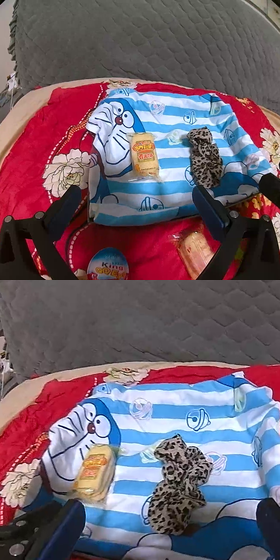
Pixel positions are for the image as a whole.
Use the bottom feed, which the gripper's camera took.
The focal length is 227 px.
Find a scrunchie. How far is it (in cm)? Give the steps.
Location: (177, 486)
Edges: (173, 535), (185, 443)
Apparent size = sqrt((185 - 173)^2 + (535 - 443)^2) = 93 px
Physical size ≈ 9.9 cm
Depth = focal length * physical size / apparent size = 227 * 9.9 / 93 = 24.2 cm
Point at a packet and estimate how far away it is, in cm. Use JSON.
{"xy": [94, 475], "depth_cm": 26.2}
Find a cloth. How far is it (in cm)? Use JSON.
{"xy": [211, 416], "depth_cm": 32.7}
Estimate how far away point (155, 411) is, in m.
0.338
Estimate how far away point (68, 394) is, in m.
0.463
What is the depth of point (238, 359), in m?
0.501
